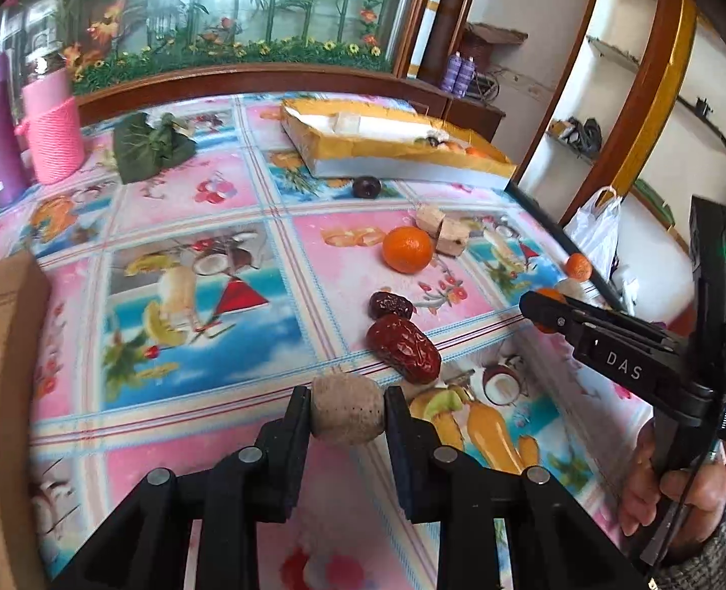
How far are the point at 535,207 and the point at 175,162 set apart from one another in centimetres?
46.5

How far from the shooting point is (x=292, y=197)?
0.262 meters

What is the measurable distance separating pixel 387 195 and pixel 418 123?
26.8 cm

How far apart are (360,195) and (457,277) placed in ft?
0.388

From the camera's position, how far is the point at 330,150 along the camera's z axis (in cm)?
26.7

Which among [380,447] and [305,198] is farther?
[305,198]

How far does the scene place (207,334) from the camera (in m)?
0.159

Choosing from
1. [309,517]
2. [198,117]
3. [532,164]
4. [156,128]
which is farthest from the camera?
[532,164]

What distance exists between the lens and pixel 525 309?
18.4 centimetres

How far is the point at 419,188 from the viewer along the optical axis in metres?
0.331

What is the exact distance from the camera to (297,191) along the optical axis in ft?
0.886

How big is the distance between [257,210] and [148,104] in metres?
1.078

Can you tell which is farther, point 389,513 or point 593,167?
point 593,167

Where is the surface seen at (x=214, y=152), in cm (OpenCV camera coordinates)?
(-16.8, -16.8, 30.2)

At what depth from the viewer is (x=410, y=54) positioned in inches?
42.68

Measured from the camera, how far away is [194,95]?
0.849 metres

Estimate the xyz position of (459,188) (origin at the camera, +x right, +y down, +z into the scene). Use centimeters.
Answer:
(12.1, -13.5, 36.1)

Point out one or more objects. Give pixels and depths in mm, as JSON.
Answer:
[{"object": "beige spongy chunk", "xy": [347, 411], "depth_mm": 104}]
